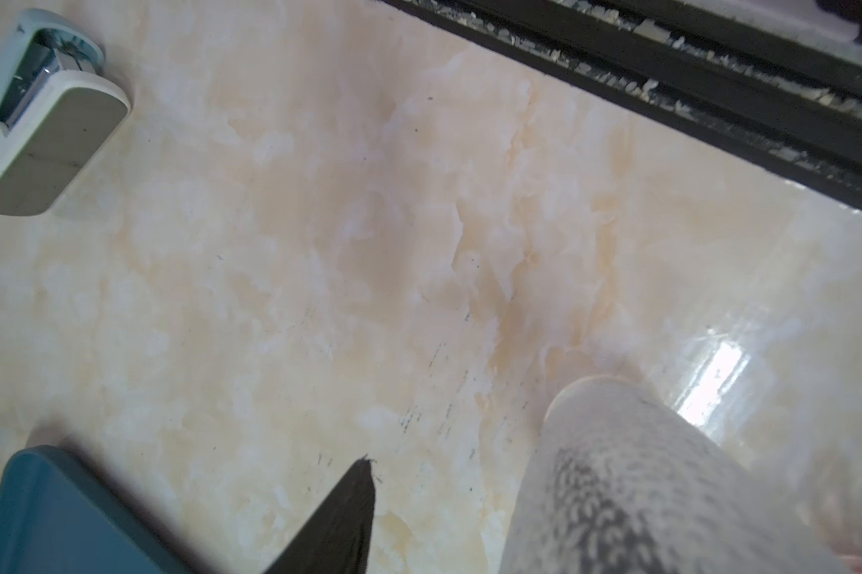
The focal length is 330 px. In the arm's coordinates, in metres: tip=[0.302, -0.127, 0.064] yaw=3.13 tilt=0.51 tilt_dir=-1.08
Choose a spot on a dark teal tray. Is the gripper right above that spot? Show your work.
Dark teal tray: at (74, 543)
Where the gripper would land: (501, 405)
Gap right in the picture: about -0.280 m
Gap up in the picture: about -0.112 m
Picture right, in the arm's axes = (cos(yaw), sin(yaw)) = (cos(3.13), sin(3.13)) = (-1.000, 0.012)
Picture up, in the arm's axes = (-sin(yaw), cos(yaw)) = (-0.012, -1.000)
Move = gap right * picture right + gap up * picture up = -0.280 * (-1.000, 0.012) + (-0.112) * (-0.012, -1.000) = (0.281, 0.109) m
New position = tip + move = (0.302, -0.127) + (0.281, 0.109) = (0.583, -0.018) m
Distance to move = sqrt(0.281^2 + 0.109^2) = 0.301 m
Lined up (within 0.02 m)? 0.301 >= 0.02, so no
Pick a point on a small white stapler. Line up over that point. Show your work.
Small white stapler: at (87, 110)
Where the gripper would land: (501, 405)
Gap right in the picture: about -0.221 m
Gap up in the picture: about 0.135 m
Picture right, in the arm's axes = (cos(yaw), sin(yaw)) = (cos(3.13), sin(3.13)) = (-1.000, 0.012)
Picture up, in the arm's axes = (-sin(yaw), cos(yaw)) = (-0.012, -1.000)
Move = gap right * picture right + gap up * picture up = -0.221 * (-1.000, 0.012) + 0.135 * (-0.012, -1.000) = (0.219, -0.138) m
New position = tip + move = (0.302, -0.127) + (0.219, -0.138) = (0.521, -0.265) m
Distance to move = sqrt(0.219^2 + (-0.138)^2) = 0.259 m
Lined up before the move (within 0.02 m)? 0.259 >= 0.02, so no
